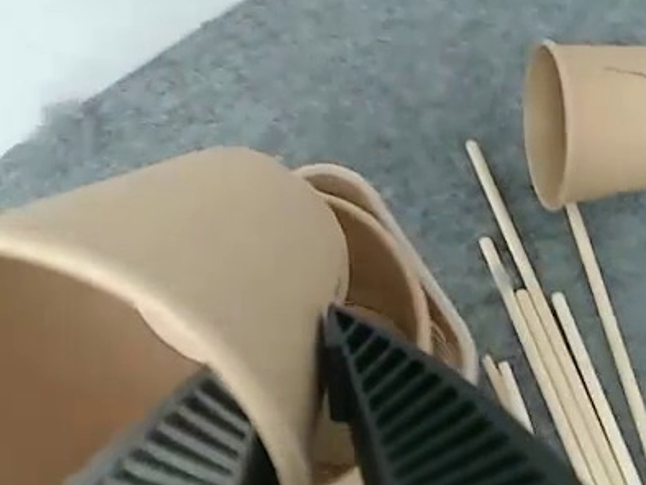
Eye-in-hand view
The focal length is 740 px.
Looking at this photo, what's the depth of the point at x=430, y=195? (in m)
0.354 meters
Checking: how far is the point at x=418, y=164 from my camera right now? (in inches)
14.2 inches
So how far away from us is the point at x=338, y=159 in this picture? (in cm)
37.2 centimeters
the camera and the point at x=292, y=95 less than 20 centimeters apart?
no
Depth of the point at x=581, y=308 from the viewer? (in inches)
12.5 inches
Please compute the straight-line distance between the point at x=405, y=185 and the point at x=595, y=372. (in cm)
12.3 centimeters
